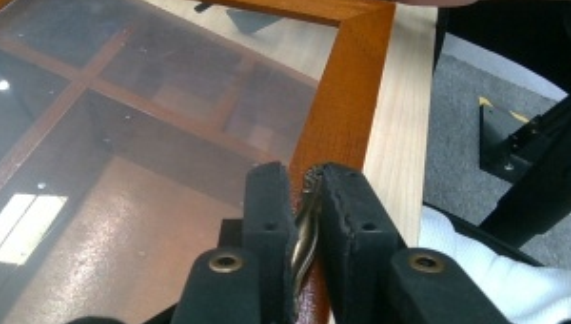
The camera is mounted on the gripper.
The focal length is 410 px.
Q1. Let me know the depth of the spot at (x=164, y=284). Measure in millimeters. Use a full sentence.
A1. The spot at (x=164, y=284) is at a depth of 125 millimeters.

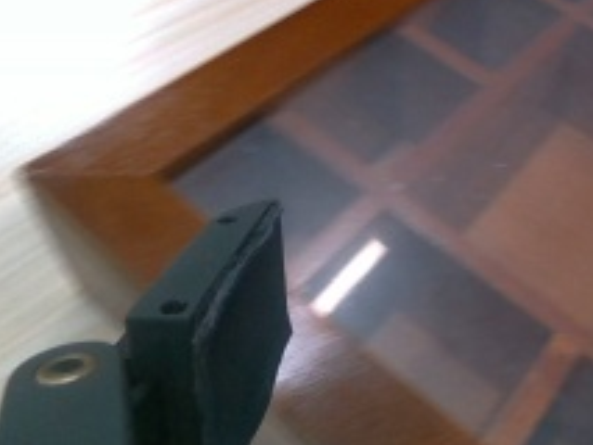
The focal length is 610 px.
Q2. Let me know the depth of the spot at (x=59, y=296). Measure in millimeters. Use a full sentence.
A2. The spot at (x=59, y=296) is at a depth of 212 millimeters.

